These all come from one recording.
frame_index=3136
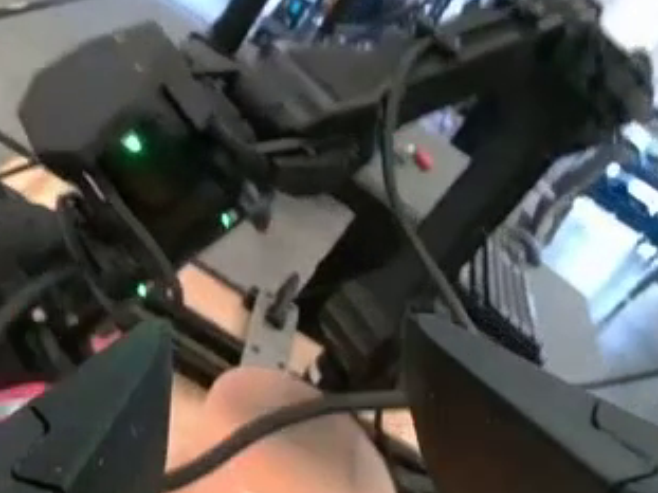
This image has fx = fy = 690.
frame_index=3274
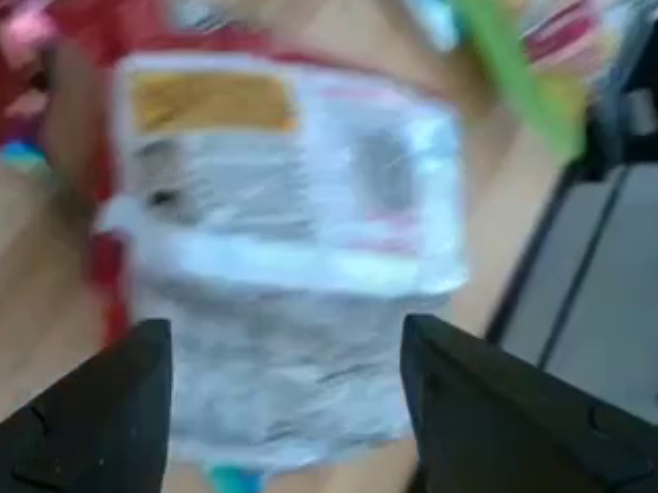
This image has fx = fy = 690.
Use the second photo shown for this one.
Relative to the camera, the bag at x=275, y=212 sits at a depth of 14.4 centimetres.
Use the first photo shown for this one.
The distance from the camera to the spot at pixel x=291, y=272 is 90.2 centimetres.
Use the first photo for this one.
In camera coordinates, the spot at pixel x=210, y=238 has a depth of 35.6 centimetres.
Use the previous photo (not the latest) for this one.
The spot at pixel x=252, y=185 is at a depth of 34.9 centimetres.
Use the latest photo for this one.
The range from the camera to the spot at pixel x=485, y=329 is 30.9 centimetres.
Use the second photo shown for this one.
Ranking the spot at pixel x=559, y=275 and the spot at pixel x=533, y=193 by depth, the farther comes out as the spot at pixel x=559, y=275.
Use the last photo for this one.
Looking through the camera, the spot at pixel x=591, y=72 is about 28.4 centimetres away.
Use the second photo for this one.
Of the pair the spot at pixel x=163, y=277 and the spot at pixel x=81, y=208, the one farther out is the spot at pixel x=81, y=208.
